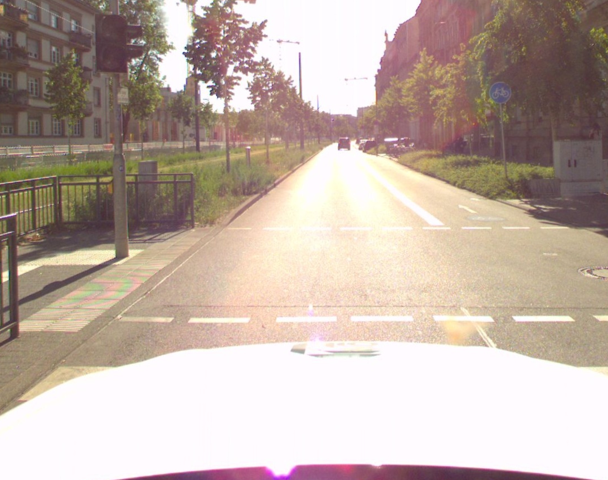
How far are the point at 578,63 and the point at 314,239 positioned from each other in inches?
382

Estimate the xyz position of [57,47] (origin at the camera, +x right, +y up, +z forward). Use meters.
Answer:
(-22.16, 17.06, 47.35)

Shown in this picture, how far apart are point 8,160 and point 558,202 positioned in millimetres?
21636

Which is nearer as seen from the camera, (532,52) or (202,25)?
(532,52)

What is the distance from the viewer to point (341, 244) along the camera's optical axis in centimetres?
803

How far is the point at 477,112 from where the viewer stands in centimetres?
2549

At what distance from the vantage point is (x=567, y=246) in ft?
25.1

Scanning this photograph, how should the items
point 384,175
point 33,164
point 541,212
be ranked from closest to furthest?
point 541,212 → point 384,175 → point 33,164

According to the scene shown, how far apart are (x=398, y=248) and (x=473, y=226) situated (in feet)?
8.24

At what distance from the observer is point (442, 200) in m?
13.7

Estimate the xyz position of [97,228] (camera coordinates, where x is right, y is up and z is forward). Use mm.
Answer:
(-3688, 238, 10002)

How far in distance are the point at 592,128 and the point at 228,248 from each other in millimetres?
17284

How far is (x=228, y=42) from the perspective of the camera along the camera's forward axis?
15663 millimetres

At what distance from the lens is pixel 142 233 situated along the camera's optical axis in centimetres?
929

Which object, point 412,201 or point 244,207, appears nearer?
point 244,207

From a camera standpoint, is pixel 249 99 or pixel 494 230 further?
pixel 249 99

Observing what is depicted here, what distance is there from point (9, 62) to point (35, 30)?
622 cm

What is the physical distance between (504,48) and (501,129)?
19.4m

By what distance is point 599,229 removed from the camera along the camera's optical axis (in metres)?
9.02

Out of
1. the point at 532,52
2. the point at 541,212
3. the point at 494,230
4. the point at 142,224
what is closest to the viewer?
the point at 494,230

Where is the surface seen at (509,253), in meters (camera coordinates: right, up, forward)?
(2.69, -0.17, 7.11)

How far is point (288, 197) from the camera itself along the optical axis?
1451cm

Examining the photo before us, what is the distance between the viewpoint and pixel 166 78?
67830mm
